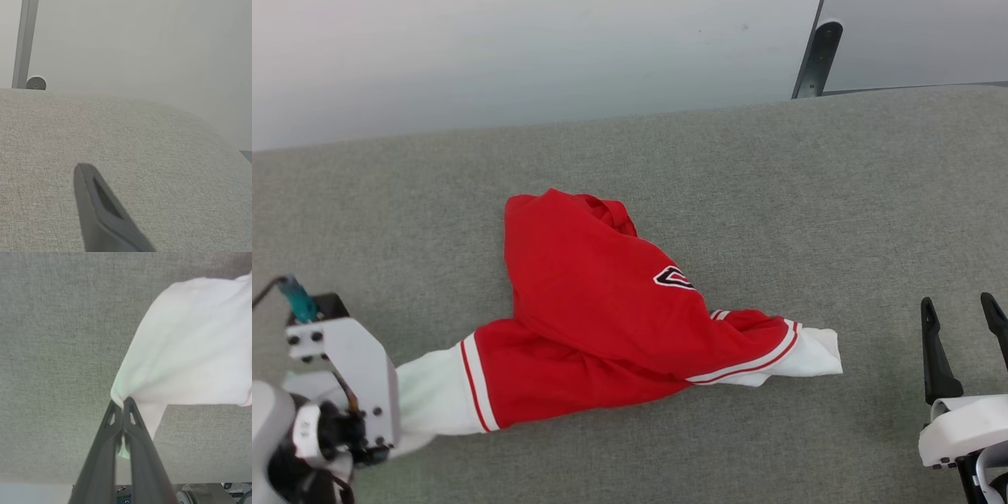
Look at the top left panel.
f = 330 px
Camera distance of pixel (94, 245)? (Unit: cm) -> 8.8cm
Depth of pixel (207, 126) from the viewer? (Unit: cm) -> 48.0cm
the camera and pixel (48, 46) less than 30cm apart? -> no
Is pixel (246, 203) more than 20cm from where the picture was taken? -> yes
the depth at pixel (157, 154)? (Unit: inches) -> 14.6in
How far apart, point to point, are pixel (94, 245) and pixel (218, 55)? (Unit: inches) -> 31.0in
